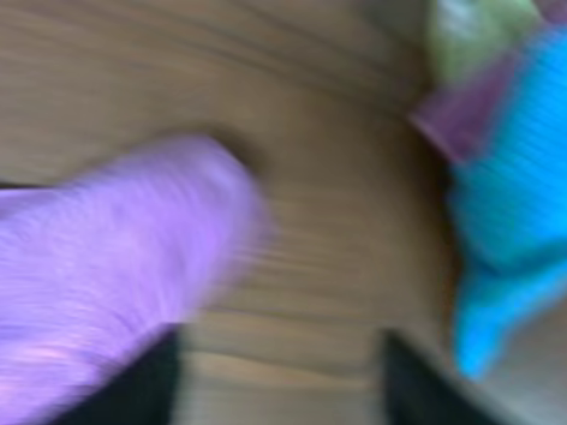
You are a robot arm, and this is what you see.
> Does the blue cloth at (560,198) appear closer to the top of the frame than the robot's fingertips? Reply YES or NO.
YES.
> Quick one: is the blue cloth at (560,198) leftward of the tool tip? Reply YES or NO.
NO.
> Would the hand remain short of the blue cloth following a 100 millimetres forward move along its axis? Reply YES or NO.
YES.
